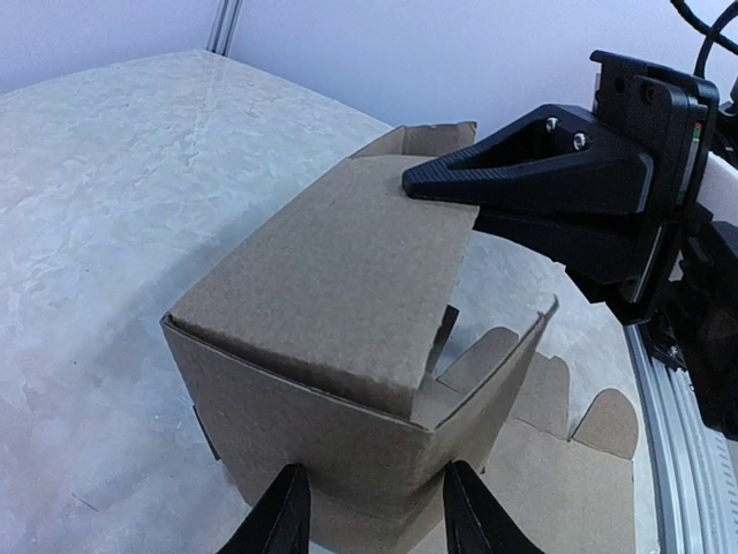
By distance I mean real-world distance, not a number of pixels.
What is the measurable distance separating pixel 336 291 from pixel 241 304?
22 mm

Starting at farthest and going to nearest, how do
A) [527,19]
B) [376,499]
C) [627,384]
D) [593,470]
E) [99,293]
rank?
[527,19] → [627,384] → [593,470] → [99,293] → [376,499]

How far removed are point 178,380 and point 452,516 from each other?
0.139 m

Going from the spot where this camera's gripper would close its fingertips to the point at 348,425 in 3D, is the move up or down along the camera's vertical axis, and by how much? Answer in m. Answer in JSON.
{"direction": "up", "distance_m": 0.022}

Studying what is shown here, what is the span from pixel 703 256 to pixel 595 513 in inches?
7.19

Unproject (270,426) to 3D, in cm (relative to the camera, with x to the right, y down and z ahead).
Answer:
(-2.3, 3.5, 8.9)

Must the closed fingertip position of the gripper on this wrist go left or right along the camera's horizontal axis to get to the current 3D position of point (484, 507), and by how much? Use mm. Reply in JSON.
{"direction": "right", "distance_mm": 21}

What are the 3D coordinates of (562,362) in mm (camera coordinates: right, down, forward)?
(144, 64, 279)

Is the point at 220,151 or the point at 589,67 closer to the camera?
the point at 220,151

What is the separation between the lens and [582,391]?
270 mm

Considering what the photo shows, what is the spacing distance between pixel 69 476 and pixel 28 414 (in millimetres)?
34

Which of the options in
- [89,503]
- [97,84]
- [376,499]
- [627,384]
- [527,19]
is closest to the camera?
[376,499]

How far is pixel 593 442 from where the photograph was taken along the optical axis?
224 millimetres

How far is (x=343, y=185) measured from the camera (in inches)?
5.45

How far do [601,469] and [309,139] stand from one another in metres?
0.402

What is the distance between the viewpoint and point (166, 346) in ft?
0.591

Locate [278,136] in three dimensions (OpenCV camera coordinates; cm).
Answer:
(-9.5, -14.6, 39.8)

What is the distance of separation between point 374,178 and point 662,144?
9.8 cm

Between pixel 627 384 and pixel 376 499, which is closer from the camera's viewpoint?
pixel 376 499

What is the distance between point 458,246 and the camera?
10.6cm

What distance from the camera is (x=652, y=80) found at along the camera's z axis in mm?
93

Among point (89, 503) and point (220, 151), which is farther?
point (220, 151)

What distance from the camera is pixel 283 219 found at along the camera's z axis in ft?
0.394

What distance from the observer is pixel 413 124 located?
60.7 centimetres

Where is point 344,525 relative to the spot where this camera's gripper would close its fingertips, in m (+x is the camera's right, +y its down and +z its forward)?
(-0.009, 0.024, 0.014)

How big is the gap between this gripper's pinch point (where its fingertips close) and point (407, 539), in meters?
0.039

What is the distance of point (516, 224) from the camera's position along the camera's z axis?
126 millimetres
